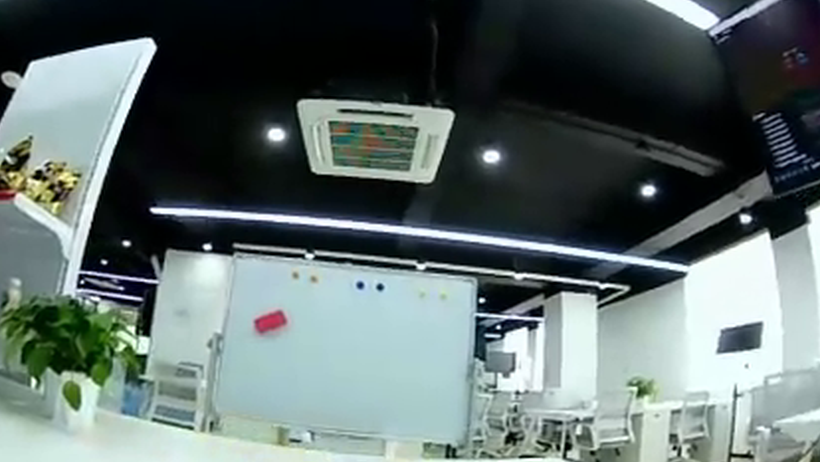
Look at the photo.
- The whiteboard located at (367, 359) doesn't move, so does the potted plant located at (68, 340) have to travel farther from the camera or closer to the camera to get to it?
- Farther
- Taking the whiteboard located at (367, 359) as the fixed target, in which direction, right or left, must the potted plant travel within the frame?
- Right
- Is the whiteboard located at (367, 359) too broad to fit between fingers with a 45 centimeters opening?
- Yes
